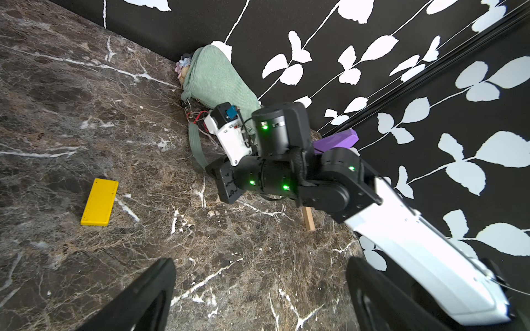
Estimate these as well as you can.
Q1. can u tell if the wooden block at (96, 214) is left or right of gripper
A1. Left

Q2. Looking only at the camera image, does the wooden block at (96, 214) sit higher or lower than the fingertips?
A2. Higher

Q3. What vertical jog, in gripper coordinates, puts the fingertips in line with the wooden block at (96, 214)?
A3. Down by 87 mm

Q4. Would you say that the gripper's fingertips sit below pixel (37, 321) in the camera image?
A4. No

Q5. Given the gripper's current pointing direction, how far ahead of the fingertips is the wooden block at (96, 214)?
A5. Around 131 mm

